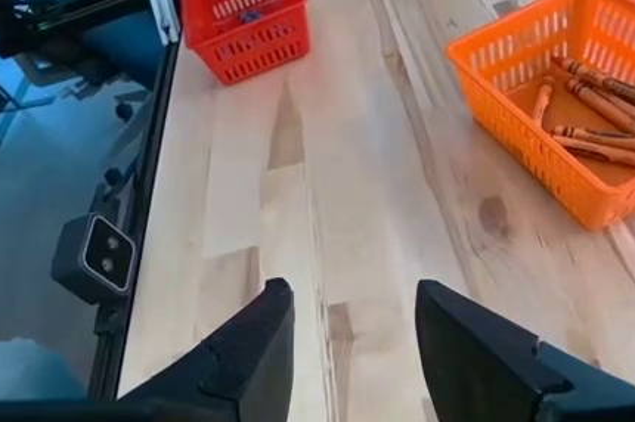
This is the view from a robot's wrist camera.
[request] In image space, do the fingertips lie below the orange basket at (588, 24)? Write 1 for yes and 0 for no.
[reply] 1
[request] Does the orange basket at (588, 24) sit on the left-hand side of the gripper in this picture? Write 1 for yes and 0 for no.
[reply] 0
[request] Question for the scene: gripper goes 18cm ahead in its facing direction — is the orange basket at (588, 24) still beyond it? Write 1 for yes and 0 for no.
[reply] 1
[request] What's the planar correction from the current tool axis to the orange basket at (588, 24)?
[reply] 17.5cm to the right; 6.6cm up
